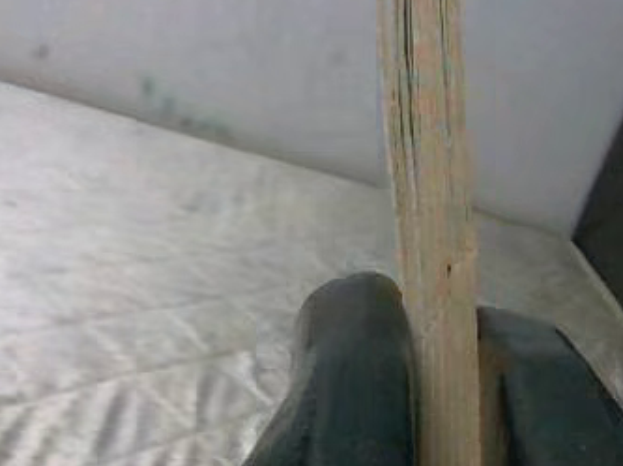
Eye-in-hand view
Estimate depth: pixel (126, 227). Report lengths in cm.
Approximately 98.6 cm
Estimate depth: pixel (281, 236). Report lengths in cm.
Approximately 108.5 cm
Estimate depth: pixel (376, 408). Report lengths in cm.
Approximately 6.4 cm
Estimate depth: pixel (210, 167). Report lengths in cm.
Approximately 124.8 cm
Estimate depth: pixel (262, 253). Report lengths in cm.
Approximately 101.9 cm
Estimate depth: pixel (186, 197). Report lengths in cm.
Approximately 111.5 cm
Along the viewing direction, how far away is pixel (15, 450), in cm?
Approximately 60.5 cm
